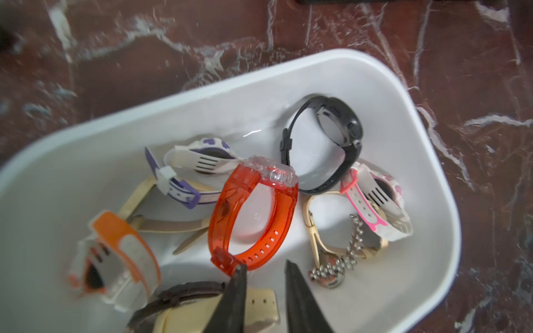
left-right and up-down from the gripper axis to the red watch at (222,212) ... Left 0.028 m and up 0.008 m.
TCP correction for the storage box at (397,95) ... Right 0.094 m and up 0.070 m.
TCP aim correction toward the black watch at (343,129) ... Right 0.061 m and up 0.045 m.
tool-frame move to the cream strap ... Left 0.004 m, down 0.030 m and forward 0.000 m.
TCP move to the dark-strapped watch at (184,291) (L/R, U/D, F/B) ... Left 0.057 m, down 0.043 m and forward 0.016 m.
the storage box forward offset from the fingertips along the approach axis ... 0.077 m.
